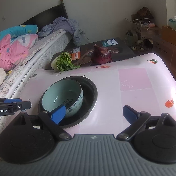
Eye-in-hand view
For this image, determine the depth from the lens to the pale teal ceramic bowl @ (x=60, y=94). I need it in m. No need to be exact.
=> 0.30 m
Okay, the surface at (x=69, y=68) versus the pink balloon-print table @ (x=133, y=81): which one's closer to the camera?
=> the pink balloon-print table @ (x=133, y=81)
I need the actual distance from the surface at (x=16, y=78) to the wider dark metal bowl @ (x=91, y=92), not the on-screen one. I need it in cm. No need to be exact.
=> 51 cm
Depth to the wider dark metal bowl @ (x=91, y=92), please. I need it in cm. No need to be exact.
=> 25 cm
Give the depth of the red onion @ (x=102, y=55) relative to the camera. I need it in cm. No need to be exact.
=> 43 cm
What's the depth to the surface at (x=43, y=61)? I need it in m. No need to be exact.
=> 0.80 m
